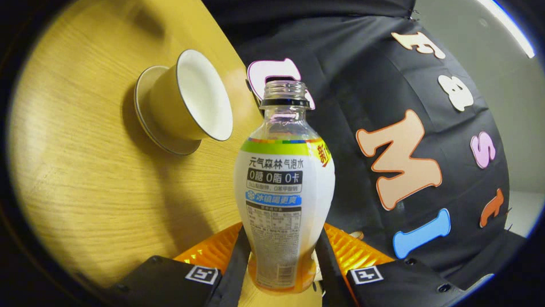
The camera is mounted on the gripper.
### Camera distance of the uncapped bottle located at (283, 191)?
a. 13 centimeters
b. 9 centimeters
b

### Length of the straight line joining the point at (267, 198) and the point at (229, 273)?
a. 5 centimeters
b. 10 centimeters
a

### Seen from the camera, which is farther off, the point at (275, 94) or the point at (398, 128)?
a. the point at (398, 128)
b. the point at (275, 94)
a

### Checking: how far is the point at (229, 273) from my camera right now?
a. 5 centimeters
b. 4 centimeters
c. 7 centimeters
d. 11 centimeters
c

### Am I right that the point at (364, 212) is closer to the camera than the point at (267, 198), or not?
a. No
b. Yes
a

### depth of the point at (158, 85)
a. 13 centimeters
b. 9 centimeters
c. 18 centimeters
a

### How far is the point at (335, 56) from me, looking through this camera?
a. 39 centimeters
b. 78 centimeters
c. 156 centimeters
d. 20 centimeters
b

